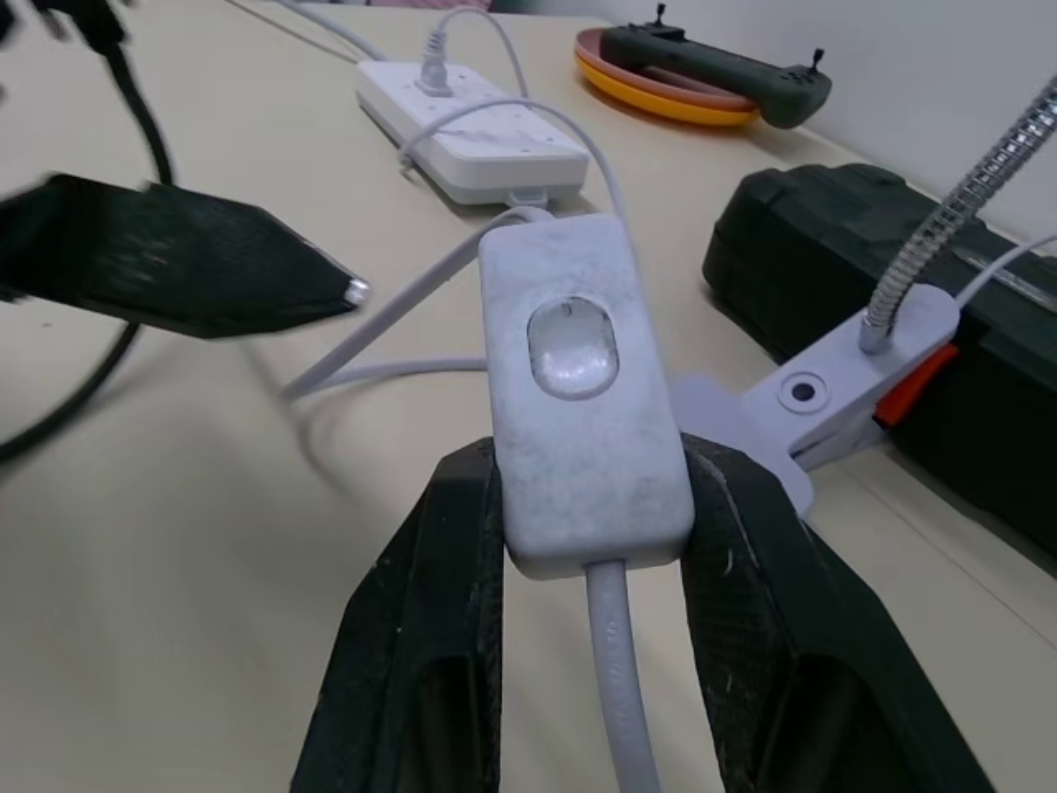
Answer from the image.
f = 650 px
width of the small white oblong plastic switch seen at (588, 445) in scene: 0.9 inches
the small white oblong plastic switch seen at (588, 445) depth value: 3.3 inches
